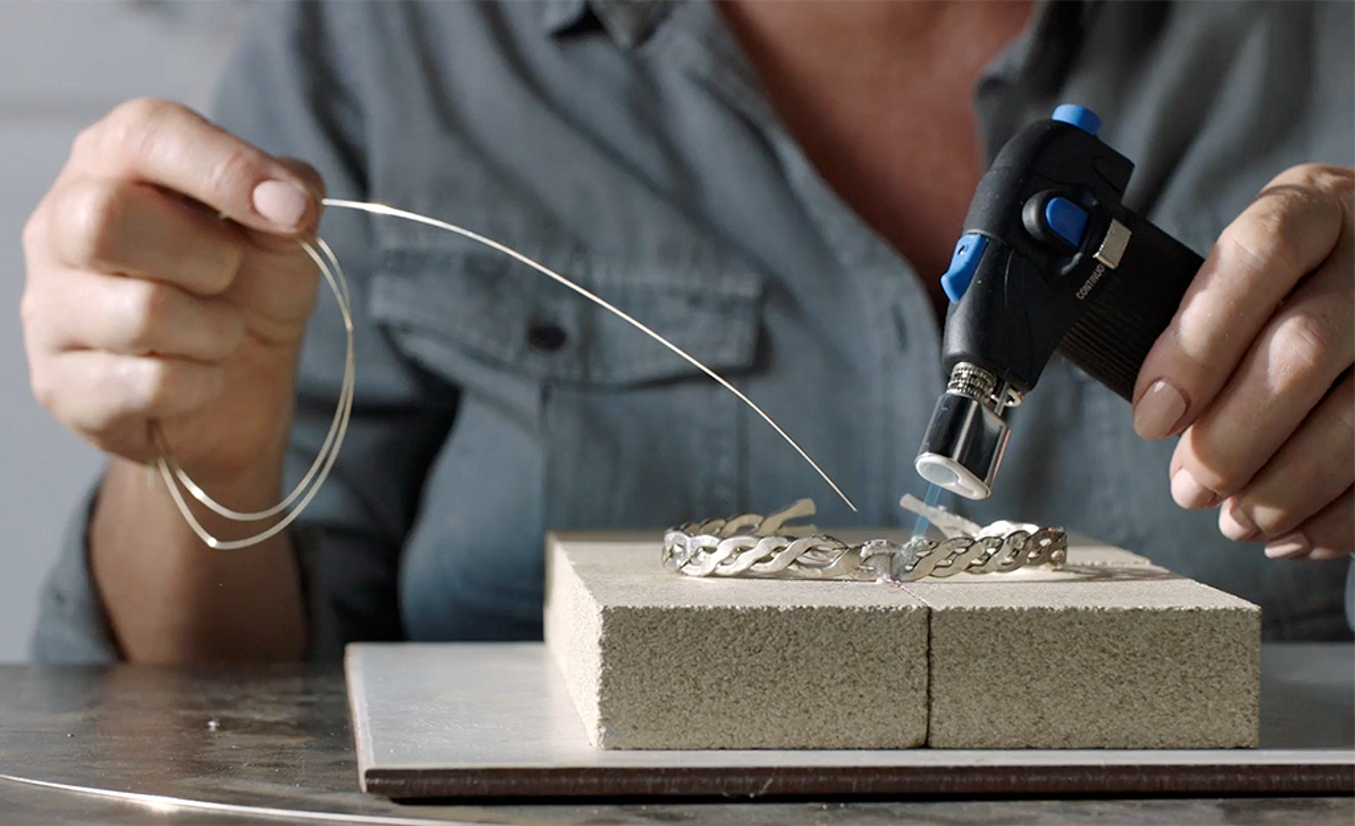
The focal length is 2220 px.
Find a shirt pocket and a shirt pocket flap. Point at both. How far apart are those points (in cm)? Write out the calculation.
Shirt pocket: at (584, 375), depth ≈ 58.0 cm
Shirt pocket flap: at (571, 320), depth ≈ 58.5 cm
Offset across the image ≈ 1.5 cm
Depth offset = 58.5 - 58.0 = 0.5 cm
Straight-line distance = √(offset across the image² + depth offset²) = √(1.5² + 0.5²) = 1.6 cm
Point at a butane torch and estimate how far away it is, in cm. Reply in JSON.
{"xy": [1046, 288], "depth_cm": 39.6}
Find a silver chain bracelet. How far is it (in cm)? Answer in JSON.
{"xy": [855, 559], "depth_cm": 39.2}
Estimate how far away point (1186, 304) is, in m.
0.406
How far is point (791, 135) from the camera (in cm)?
58.9
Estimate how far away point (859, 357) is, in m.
0.574
